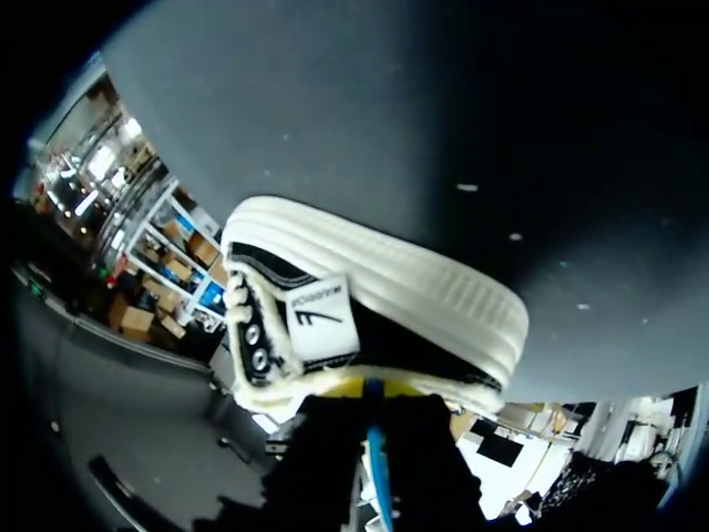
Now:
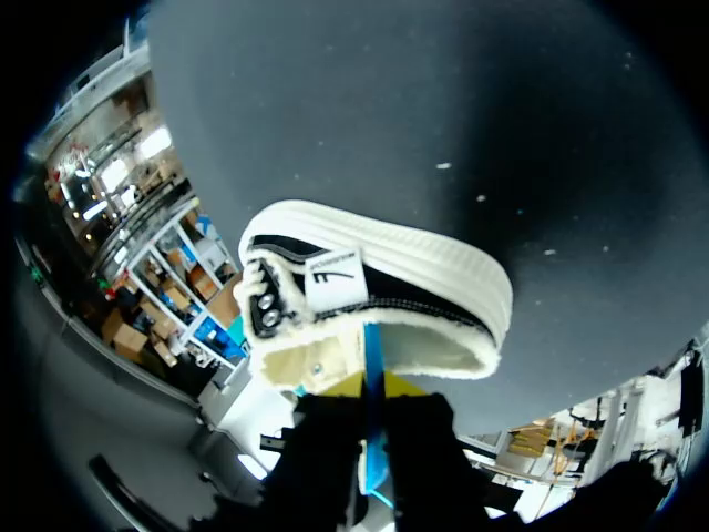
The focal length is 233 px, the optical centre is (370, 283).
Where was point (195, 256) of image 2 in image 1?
[192, 224]
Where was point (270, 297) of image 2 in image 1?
[256, 329]
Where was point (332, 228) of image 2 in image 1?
[315, 243]
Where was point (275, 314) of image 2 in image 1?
[263, 355]
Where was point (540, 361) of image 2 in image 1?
[542, 372]
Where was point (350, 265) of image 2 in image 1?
[337, 304]
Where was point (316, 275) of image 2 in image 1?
[299, 314]
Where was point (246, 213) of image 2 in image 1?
[226, 202]
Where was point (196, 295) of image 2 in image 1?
[197, 262]
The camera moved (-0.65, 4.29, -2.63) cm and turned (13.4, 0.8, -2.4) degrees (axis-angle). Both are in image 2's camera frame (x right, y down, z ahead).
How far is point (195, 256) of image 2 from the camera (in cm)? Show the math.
Same point in image 1: (192, 224)
Lens distortion: too large to triangulate
Depth by eye ≈ 203.4 cm
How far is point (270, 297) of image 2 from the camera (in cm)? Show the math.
Same point in image 1: (256, 329)
Lens distortion: too large to triangulate
Depth by eye ≈ 14.4 cm
